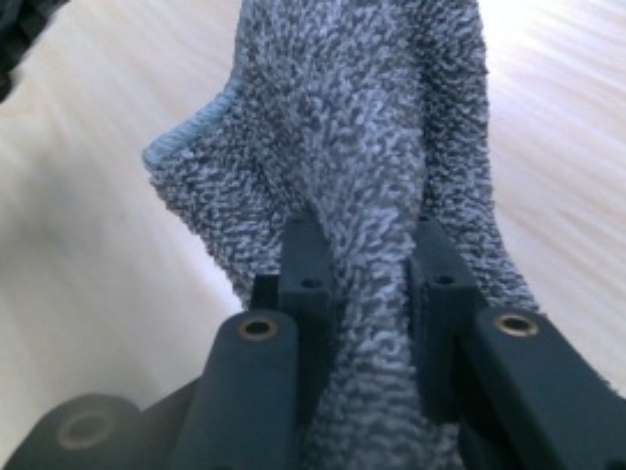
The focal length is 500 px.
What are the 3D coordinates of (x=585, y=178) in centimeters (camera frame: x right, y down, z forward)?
(13.9, -2.9, 25.3)

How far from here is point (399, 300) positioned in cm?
8.4

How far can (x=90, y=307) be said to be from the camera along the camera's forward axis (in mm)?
242

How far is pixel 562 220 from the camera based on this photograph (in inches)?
9.53

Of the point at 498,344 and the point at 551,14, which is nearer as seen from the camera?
the point at 498,344

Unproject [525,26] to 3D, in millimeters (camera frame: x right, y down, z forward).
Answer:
(138, -135, 318)

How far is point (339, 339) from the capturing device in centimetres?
8.5

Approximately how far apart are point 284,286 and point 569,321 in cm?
18.2

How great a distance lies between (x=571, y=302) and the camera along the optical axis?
0.723ft

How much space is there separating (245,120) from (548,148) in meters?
0.205

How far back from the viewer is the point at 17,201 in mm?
282

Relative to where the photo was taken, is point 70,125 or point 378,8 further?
point 70,125

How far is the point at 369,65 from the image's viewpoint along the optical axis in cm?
9.2

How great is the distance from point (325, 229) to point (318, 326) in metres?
0.022

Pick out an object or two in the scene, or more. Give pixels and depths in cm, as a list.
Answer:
- cloth [367, 162]: 8.9 cm

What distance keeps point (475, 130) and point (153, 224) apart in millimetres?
194

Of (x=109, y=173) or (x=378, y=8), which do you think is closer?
(x=378, y=8)

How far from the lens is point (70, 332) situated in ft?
0.774
